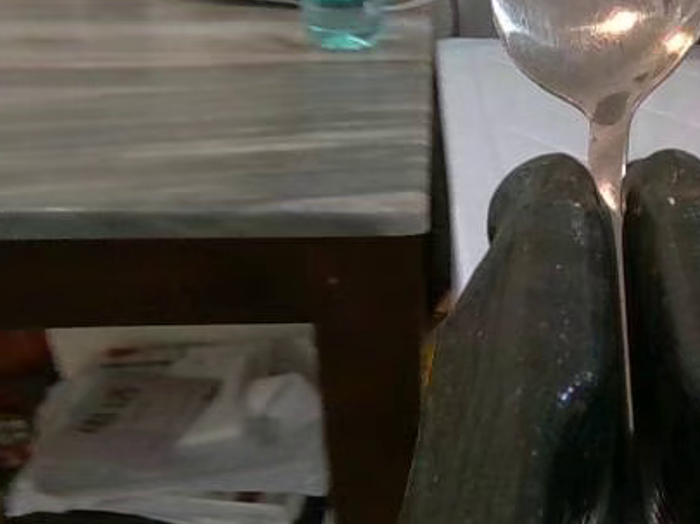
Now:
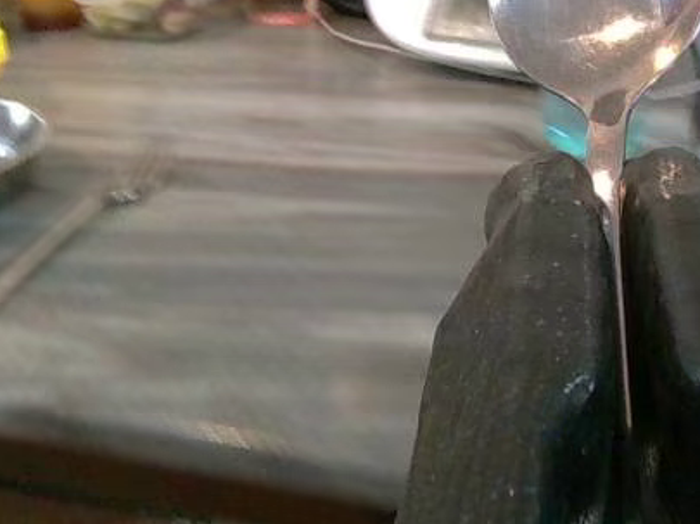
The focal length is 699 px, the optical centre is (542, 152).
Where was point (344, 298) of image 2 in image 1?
[151, 140]
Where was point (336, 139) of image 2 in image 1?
[120, 50]
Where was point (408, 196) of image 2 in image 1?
[194, 81]
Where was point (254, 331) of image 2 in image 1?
[80, 162]
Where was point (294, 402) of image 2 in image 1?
[124, 192]
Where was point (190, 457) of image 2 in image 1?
[47, 234]
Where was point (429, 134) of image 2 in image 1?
[207, 43]
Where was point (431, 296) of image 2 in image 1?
[221, 133]
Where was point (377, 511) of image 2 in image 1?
[197, 247]
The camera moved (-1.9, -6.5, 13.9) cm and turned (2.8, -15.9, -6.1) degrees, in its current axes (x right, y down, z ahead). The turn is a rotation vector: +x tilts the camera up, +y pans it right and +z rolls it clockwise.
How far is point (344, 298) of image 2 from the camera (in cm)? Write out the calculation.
In image 1: (151, 140)
Lens distortion: small
With the camera's turn undone = (151, 140) rotated by (-2.8, 15.9, 6.1) degrees = (378, 146)
Shift in y = 146 - 298 = -152 px
Pixels from centre = 146 - 152 = -6 px
Depth = (focal length * move down - pixels from centre * move ahead) / shift = (699 * (-6.5) - (-6) * 13.9) / (-152) = (-4543.5 - (-83.4)) / (-152) = -4460.1 / (-152) = 29.3 cm
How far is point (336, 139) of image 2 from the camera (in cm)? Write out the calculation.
In image 1: (120, 50)
Lens distortion: small
With the camera's turn undone = (120, 50) rotated by (-2.8, 15.9, 6.1) degrees = (363, 65)
Shift in y = 65 - 139 = -74 px
Pixels from centre = 65 - 152 = -87 px
Depth = (focal length * move down - pixels from centre * move ahead) / shift = (699 * (-6.5) - (-87) * 13.9) / (-74) = (-4543.5 - (-1209.3)) / (-74) = -3334.2 / (-74) = 45.1 cm
